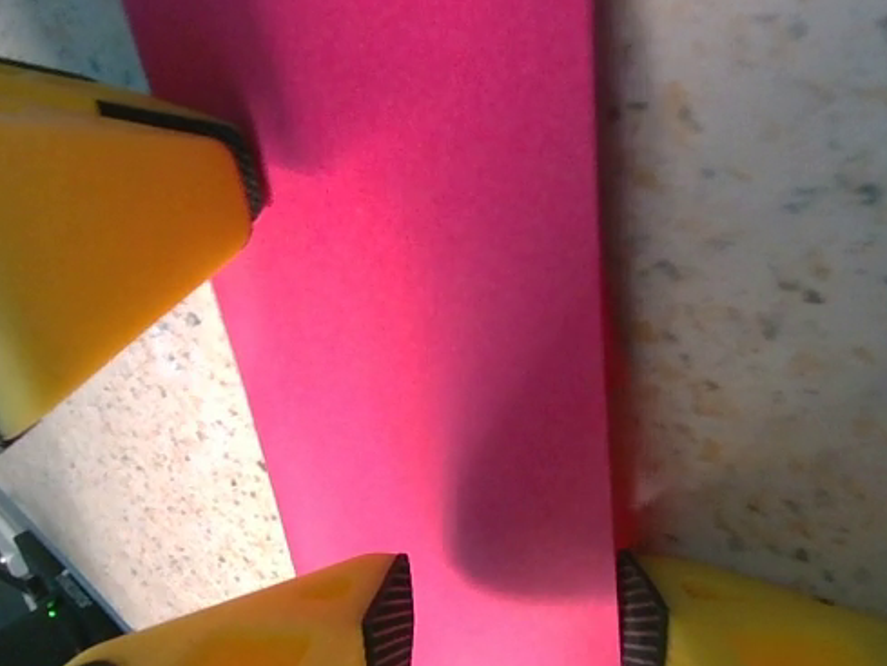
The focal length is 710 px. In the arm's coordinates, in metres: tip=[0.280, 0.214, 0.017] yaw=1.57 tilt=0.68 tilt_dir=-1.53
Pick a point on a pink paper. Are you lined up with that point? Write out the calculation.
Pink paper: at (389, 26)
Going straight down, the gripper lands at: (544, 556)
Offset right in the image ≈ -0.024 m
Offset up in the image ≈ 0.067 m
Image right, in the arm's axes = (cos(yaw), sin(yaw)) = (cos(1.57), sin(1.57)) = (0.001, 1.000)
Image up, in the arm's axes = (-sin(yaw), cos(yaw)) = (-1.000, 0.001)
Move = offset right × image right + offset up × image up = -0.024 × (0.001, 1.000) + 0.067 × (-1.000, 0.001) = (-0.067, -0.024) m
New position = tip + move = (0.280, 0.214) + (-0.067, -0.024) = (0.213, 0.190) m
Length of the move = √((-0.067)² + (-0.024)²) = 0.071 m
Lined up (within 0.02 m)? 0.071 ≥ 0.02, so no
